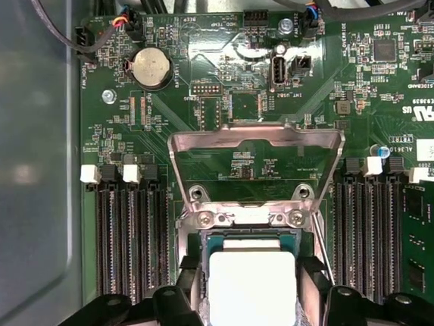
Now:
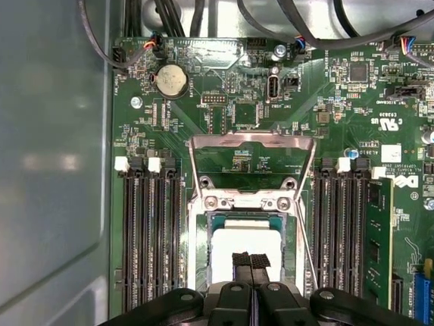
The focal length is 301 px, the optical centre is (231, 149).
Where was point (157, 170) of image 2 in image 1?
[136, 181]
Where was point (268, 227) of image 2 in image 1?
[278, 248]
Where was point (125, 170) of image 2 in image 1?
[95, 181]
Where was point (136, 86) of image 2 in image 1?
[109, 76]
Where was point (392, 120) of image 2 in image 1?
[429, 107]
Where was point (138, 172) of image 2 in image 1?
[112, 184]
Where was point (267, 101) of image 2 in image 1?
[272, 90]
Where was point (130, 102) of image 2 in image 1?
[101, 97]
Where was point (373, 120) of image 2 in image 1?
[404, 109]
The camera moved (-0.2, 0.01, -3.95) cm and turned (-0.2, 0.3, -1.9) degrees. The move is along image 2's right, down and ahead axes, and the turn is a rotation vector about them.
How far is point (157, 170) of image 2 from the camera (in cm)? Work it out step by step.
Same point in image 1: (136, 181)
Lens distortion: small
Without the rotation = (136, 181) rotated by (0.2, -0.3, 1.9) degrees = (133, 177)
Shift in x = 133 - 157 = -24 px
Pixels from centre = 133 - 231 = -98 px
Depth = (focal length * move right - pixels from centre * move ahead) / shift = (301 * (-0.2) - (-98) * (-3.95)) / (-24) = (-60.2 - 387.1) / (-24) = -447.3 / (-24) = 18.6 cm
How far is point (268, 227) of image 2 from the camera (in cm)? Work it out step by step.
Same point in image 1: (278, 248)
Lens distortion: small
Without the rotation = (278, 248) rotated by (0.2, -0.3, 1.9) degrees = (273, 248)
Shift in y = 248 - 227 = 21 px
Pixels from centre = 248 - 149 = 99 px
Depth = (focal length * move down - pixels from centre * move ahead) / shift = (301 * 0.01 - 99 * (-3.95)) / 21 = (3.01 - (-391.05)) / 21 = 394.06 / 21 = 18.8 cm
